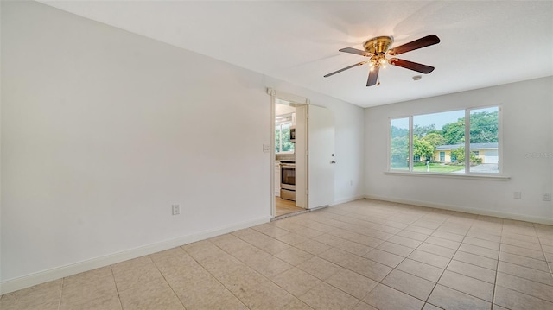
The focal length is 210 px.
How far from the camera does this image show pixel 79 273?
197 cm

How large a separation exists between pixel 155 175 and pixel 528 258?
4.11 metres

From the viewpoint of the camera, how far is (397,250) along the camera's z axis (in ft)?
8.02

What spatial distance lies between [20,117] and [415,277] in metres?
3.62

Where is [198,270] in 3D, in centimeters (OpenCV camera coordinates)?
(-74, 109, 202)

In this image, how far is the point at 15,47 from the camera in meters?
1.75

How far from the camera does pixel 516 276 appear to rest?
1.92 m

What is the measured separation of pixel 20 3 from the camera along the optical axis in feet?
5.80

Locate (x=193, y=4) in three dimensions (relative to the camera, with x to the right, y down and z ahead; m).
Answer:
(-0.72, -1.31, 1.87)

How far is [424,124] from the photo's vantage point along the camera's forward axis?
4.81 m

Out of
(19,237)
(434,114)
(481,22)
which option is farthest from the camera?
(434,114)

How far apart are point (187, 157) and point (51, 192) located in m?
1.21

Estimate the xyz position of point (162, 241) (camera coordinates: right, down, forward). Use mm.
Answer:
(-1295, 985, 2443)

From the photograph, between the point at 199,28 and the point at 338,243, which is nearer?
the point at 199,28

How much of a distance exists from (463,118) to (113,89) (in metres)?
5.77

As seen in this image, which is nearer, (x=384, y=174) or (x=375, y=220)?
(x=375, y=220)

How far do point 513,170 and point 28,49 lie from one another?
21.7 ft

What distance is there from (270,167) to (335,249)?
1589 mm

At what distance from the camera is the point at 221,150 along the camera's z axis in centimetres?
296

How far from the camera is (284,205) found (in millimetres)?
4512

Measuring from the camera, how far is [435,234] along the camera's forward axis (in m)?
2.98

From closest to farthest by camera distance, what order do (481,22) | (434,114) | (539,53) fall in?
(481,22) → (539,53) → (434,114)

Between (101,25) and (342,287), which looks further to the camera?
(101,25)
